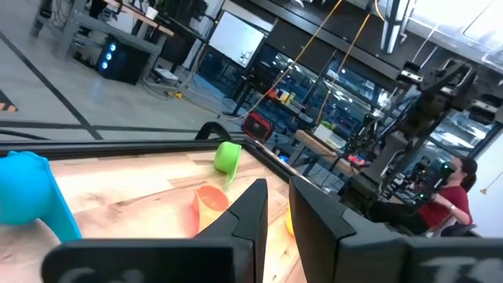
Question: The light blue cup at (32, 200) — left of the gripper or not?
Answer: yes

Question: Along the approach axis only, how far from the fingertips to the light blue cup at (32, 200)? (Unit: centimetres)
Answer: approximately 9.6 centimetres

